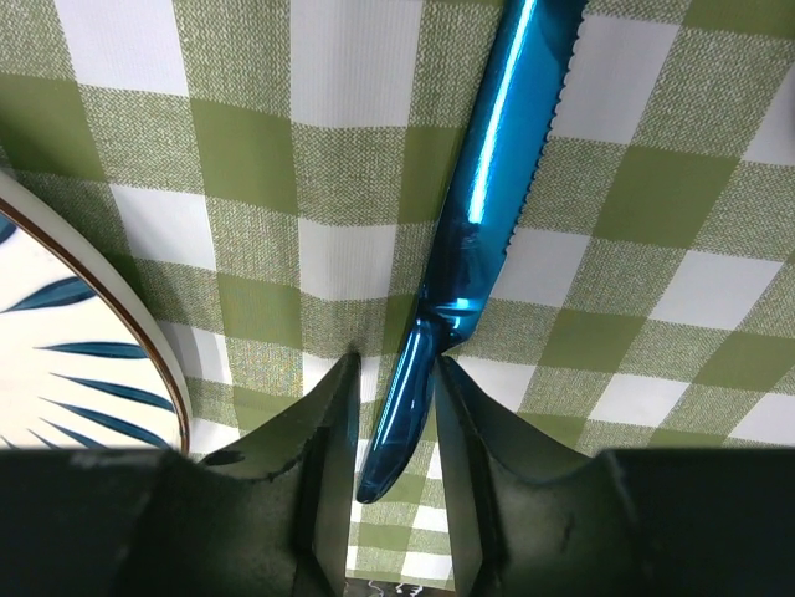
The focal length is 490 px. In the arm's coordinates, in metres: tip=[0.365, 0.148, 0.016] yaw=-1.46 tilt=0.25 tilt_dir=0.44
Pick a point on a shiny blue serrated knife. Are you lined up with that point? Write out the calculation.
Shiny blue serrated knife: at (537, 34)
Where the gripper would land: (396, 367)
Gap right in the image ≈ 0.027 m
Gap up in the image ≈ 0.091 m
Image right, in the arm's axes = (cos(yaw), sin(yaw)) = (cos(-1.46), sin(-1.46)) = (0.111, -0.994)
Image up, in the arm's axes = (-sin(yaw), cos(yaw)) = (0.994, 0.111)
Move = gap right * image right + gap up * image up = 0.027 * (0.111, -0.994) + 0.091 * (0.994, 0.111) = (0.093, -0.017) m
New position = tip + move = (0.365, 0.148) + (0.093, -0.017) = (0.458, 0.131) m
Length of the move = sqrt(0.093^2 + (-0.017)^2) = 0.095 m
Lined up (within 0.02 m)? 0.095 >= 0.02, so no
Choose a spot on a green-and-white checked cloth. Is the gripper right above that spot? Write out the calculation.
Green-and-white checked cloth: at (252, 152)
Where the gripper would land: (396, 367)
Gap right in the image ≈ -0.033 m
Gap up in the image ≈ 0.066 m
Image right, in the arm's axes = (cos(yaw), sin(yaw)) = (cos(-1.46), sin(-1.46)) = (0.111, -0.994)
Image up, in the arm's axes = (-sin(yaw), cos(yaw)) = (0.994, 0.111)
Move = gap right * image right + gap up * image up = -0.033 * (0.111, -0.994) + 0.066 * (0.994, 0.111) = (0.062, 0.040) m
New position = tip + move = (0.365, 0.148) + (0.062, 0.040) = (0.427, 0.188) m
Length of the move = sqrt(0.062^2 + 0.040^2) = 0.074 m
Lined up (within 0.02 m)? 0.074 >= 0.02, so no
